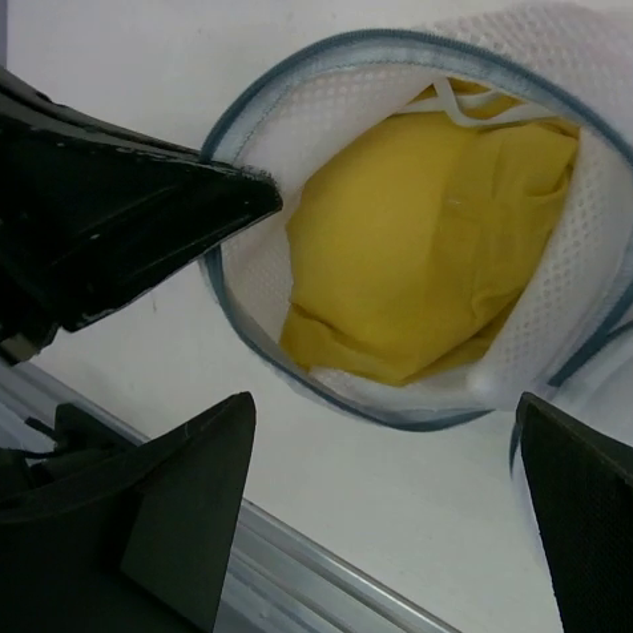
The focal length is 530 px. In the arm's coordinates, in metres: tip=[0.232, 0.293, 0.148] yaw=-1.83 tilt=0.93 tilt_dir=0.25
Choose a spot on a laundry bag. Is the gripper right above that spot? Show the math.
Laundry bag: pixel (552, 56)
Going straight down, the gripper lands at: (477, 359)
Error right in the image ≈ 0.035 m
Error up in the image ≈ 0.096 m
Image right, in the arm's axes = (cos(yaw), sin(yaw)) = (cos(-1.83), sin(-1.83)) = (-0.256, -0.967)
Image up, in the arm's axes = (-sin(yaw), cos(yaw)) = (0.967, -0.256)
Move = error right × image right + error up × image up = 0.035 × (-0.256, -0.967) + 0.096 × (0.967, -0.256) = (0.084, -0.058) m
New position = tip + move = (0.232, 0.293) + (0.084, -0.058) = (0.316, 0.235) m
Length of the move = √(0.084² + (-0.058)²) = 0.102 m
Lined up (within 0.02 m)? 0.102 ≥ 0.02, so no
